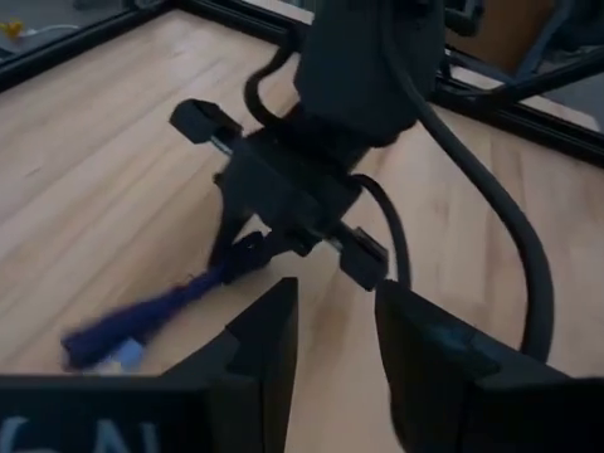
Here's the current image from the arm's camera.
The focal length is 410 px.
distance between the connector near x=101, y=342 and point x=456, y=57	0.750m
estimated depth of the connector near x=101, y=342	0.267m
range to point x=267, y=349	0.066m
